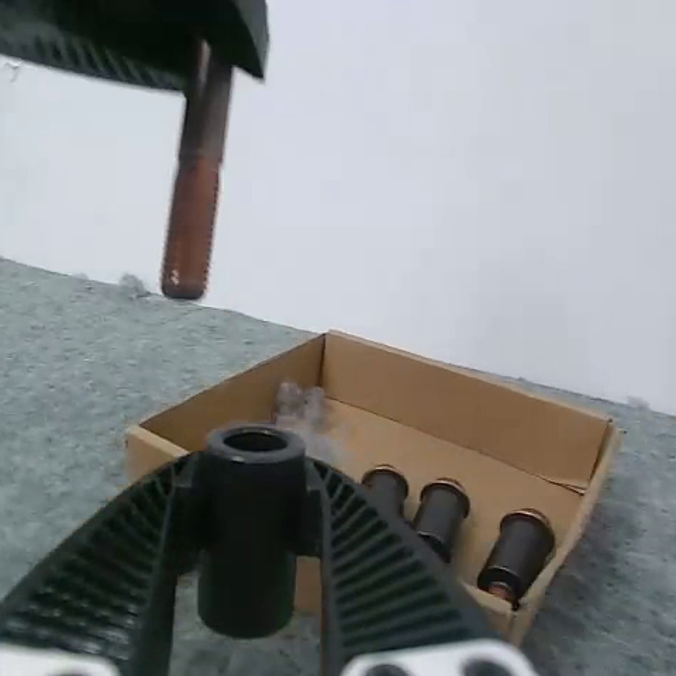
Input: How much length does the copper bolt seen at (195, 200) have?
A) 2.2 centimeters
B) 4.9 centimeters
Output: B) 4.9 centimeters
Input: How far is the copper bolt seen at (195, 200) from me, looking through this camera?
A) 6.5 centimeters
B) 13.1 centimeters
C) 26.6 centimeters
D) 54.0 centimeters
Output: B) 13.1 centimeters
